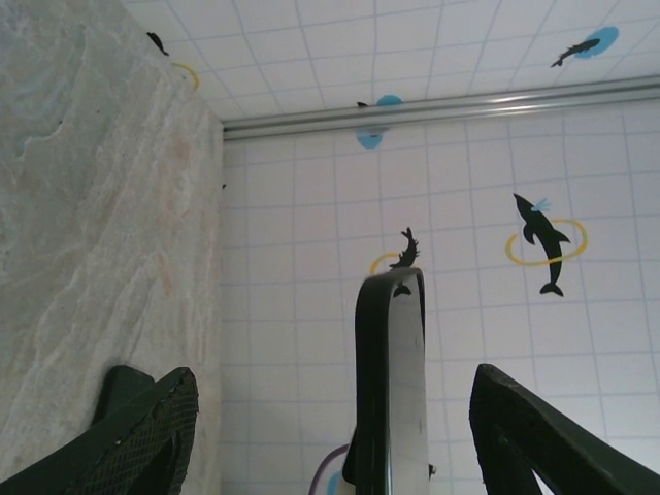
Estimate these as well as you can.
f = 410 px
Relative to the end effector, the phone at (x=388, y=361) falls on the right.
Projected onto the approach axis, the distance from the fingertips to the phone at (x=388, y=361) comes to 2.2 centimetres.
